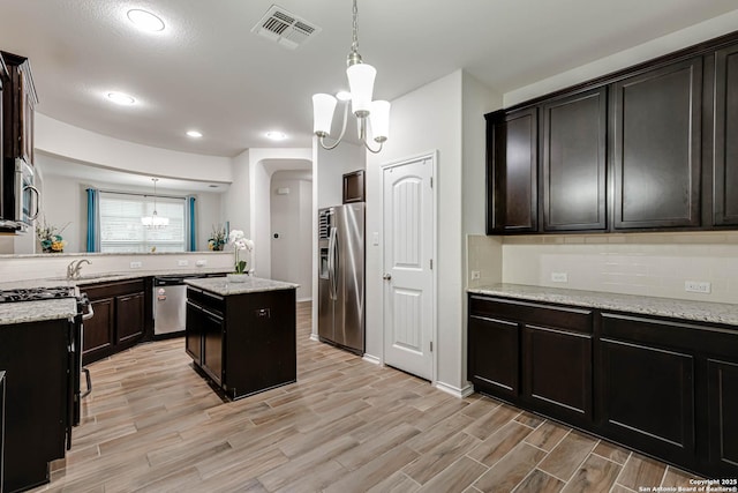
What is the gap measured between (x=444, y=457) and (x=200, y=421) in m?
1.77

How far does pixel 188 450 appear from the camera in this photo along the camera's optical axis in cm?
213

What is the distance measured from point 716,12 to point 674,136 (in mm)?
850

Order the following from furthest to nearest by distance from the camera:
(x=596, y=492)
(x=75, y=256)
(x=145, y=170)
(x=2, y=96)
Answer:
(x=145, y=170) → (x=75, y=256) → (x=2, y=96) → (x=596, y=492)

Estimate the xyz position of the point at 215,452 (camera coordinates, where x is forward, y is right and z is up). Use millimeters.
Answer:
(2123, -972, -1297)

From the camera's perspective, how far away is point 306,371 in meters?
3.48

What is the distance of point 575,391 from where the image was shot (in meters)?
2.32

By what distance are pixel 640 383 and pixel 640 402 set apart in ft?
0.36

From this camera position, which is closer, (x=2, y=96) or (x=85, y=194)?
(x=2, y=96)

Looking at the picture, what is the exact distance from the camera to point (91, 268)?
4.45m

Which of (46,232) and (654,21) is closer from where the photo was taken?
(654,21)

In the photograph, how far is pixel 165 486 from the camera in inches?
71.1

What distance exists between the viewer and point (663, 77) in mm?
2268

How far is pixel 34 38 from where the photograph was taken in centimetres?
246

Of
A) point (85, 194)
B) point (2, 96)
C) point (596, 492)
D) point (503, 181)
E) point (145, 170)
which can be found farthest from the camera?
point (85, 194)

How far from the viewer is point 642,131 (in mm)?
2357

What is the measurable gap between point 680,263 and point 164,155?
6367mm

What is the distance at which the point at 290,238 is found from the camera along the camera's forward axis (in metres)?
7.60

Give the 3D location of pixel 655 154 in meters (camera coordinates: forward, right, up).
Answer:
(2.30, 1.96, 0.63)

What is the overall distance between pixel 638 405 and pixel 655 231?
1.16m

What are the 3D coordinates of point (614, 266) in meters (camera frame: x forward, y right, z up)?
(2.74, 2.00, -0.16)

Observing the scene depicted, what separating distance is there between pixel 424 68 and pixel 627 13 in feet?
4.59
